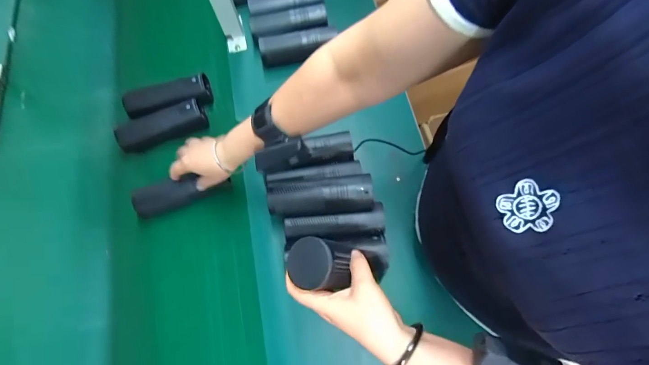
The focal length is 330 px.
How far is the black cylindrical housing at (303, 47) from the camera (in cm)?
68.5
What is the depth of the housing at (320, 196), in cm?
52.6
